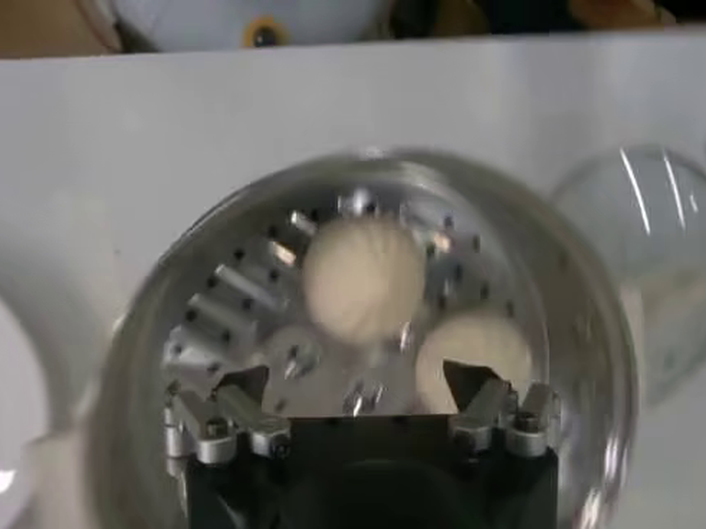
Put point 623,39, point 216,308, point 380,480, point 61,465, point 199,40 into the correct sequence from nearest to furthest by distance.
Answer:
point 380,480 → point 61,465 → point 216,308 → point 623,39 → point 199,40

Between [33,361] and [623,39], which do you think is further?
[623,39]

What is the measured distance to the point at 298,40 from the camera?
2.975 feet

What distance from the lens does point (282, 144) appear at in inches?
16.76

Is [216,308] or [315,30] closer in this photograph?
[216,308]

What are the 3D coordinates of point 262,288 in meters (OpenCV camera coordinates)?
(-0.056, 0.015, 0.292)

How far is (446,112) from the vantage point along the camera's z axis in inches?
17.96

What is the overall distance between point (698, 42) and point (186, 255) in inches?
22.52

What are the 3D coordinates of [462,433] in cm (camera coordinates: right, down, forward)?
(3.5, 5.4, 15.1)

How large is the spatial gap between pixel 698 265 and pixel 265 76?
526 mm

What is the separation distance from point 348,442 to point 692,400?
0.613m

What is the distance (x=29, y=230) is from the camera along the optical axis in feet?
1.273

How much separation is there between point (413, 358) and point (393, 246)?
0.094 m

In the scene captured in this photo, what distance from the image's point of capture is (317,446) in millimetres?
150

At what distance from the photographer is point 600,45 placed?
0.484 m

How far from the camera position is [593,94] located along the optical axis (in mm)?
490

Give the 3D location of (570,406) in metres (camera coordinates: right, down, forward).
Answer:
(0.141, 0.092, 0.307)

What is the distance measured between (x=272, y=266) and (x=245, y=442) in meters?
0.154

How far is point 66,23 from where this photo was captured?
38.57 inches

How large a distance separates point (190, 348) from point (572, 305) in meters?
0.237

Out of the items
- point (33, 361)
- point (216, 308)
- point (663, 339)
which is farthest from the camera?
point (663, 339)

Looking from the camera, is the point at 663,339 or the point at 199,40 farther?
the point at 199,40

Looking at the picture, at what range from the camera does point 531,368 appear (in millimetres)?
314
